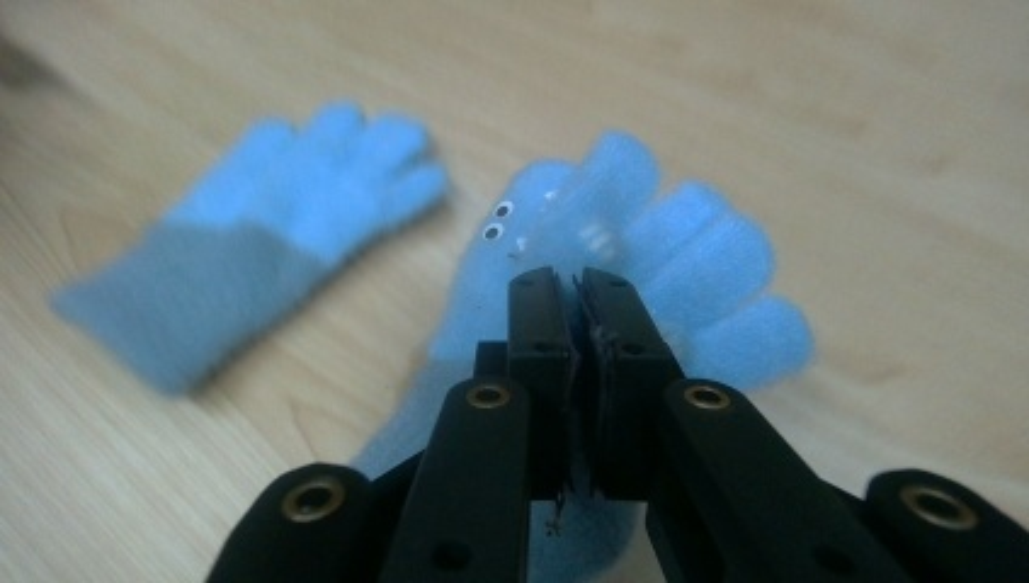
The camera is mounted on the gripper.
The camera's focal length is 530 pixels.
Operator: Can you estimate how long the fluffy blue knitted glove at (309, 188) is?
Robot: Around 12.5 cm.
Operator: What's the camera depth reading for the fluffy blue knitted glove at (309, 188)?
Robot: Around 19.1 cm.
